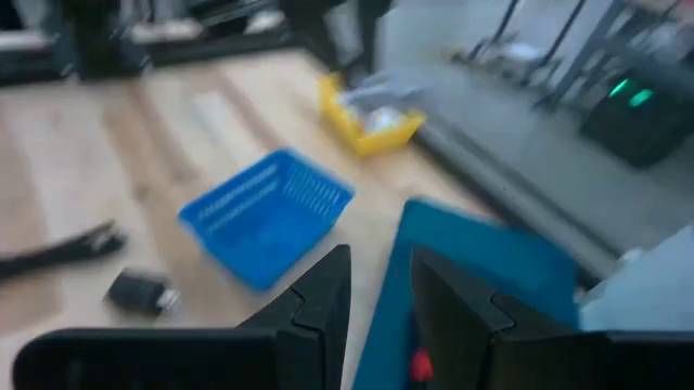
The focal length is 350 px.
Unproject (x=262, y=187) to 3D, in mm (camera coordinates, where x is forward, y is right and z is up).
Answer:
(430, -103, 11)

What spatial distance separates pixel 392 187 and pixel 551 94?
9.773 feet

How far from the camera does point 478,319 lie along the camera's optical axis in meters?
0.06

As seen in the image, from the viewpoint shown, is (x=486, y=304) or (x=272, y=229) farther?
(x=272, y=229)

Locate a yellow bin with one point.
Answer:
(369,113)

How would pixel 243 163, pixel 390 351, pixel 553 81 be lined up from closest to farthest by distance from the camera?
pixel 390 351 → pixel 243 163 → pixel 553 81

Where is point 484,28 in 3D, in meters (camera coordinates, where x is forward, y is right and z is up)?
(3.547, 1.383, 1.708)

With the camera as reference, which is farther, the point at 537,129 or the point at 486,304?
the point at 537,129

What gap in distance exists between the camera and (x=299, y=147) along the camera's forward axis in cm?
53.2

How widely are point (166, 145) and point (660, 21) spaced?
10.099 ft

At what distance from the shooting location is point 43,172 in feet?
1.37

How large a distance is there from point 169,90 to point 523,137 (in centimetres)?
235.1

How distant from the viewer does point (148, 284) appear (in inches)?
12.32

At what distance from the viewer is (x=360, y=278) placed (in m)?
0.39

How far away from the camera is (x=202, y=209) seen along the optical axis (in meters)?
0.36

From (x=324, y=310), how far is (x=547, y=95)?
11.008 ft

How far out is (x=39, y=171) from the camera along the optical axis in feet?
1.37

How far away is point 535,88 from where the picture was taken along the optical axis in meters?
2.95
